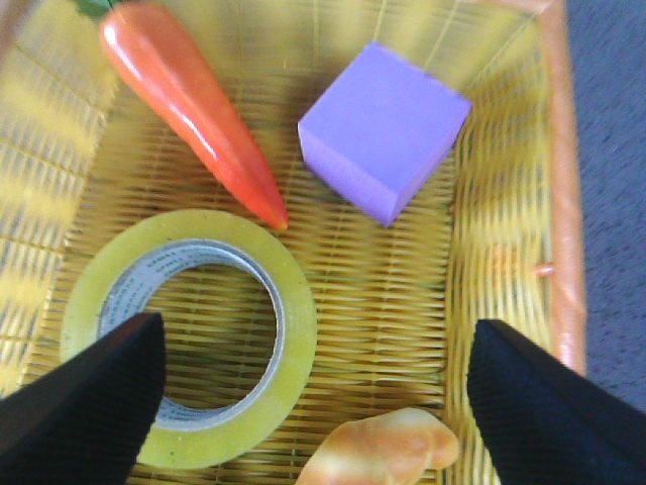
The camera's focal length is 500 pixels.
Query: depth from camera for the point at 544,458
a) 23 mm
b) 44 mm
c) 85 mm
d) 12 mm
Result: c
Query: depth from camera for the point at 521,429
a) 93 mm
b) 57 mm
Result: a
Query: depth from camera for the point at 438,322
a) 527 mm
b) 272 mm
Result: b
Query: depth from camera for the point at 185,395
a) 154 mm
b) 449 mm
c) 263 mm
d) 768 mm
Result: c
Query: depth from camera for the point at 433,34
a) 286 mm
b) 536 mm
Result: a
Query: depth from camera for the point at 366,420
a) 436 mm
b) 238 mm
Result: b
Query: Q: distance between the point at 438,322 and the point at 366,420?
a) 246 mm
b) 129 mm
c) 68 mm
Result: c
